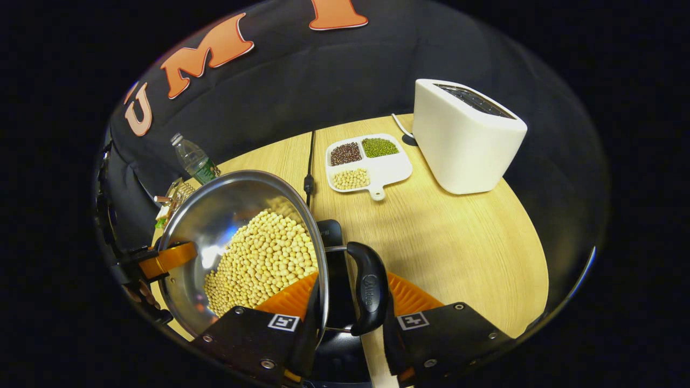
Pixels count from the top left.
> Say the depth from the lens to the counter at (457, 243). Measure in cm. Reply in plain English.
Estimated at 18.5 centimeters.
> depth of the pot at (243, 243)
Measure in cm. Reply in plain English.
Around 20.5 centimeters.
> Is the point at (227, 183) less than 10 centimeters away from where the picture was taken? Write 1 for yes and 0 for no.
0
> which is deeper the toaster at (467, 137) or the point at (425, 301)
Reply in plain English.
That would be the toaster at (467, 137).
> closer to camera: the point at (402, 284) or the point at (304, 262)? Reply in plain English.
It looks like the point at (402, 284) is nearer.
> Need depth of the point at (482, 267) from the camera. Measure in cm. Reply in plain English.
15.4 centimeters.
